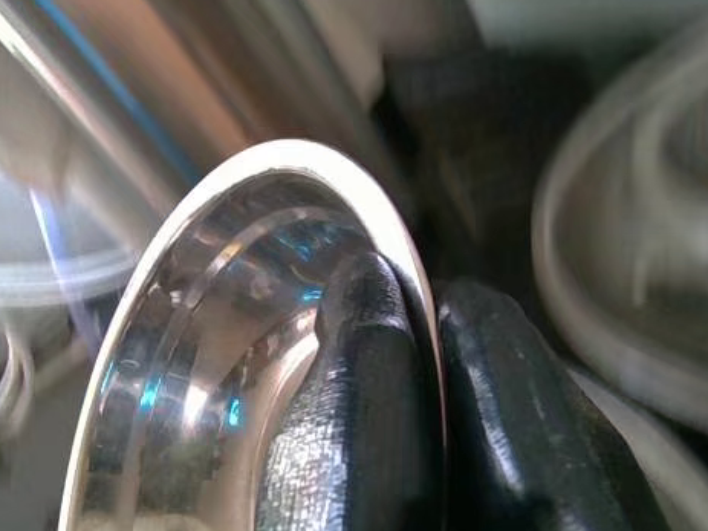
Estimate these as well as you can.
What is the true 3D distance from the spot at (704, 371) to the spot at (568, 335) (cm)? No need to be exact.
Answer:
4 cm
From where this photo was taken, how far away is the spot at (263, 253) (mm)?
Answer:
157 mm
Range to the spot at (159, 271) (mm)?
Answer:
167 mm
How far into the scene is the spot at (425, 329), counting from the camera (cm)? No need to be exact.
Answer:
8 cm
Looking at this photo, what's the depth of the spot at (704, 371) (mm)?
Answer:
153 mm
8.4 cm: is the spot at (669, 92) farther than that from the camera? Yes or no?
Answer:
yes
